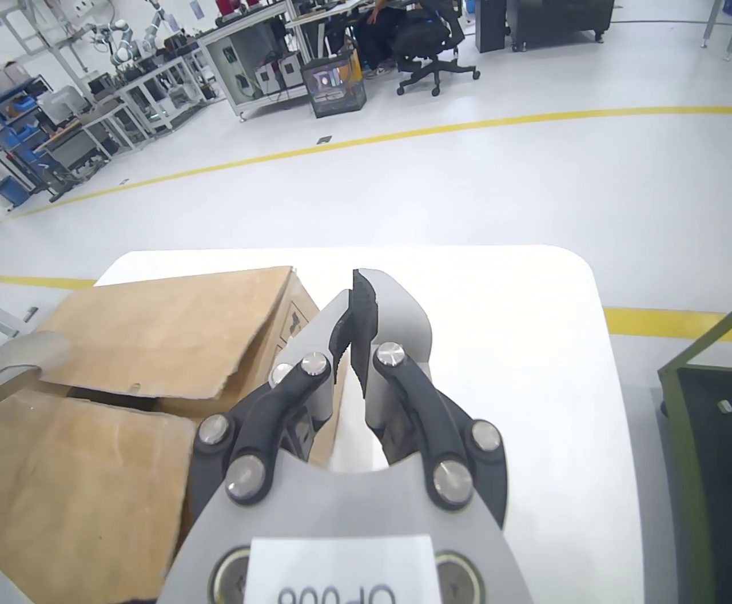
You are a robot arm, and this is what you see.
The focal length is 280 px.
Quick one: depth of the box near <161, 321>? The depth is 22.1 centimeters.
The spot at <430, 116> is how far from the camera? Close to 195.7 centimeters.
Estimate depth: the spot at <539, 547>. About 19.6 centimeters from the camera.
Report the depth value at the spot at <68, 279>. Roughly 209.1 centimeters.
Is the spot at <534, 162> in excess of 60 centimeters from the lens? Yes
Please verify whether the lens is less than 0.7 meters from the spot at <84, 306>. Yes
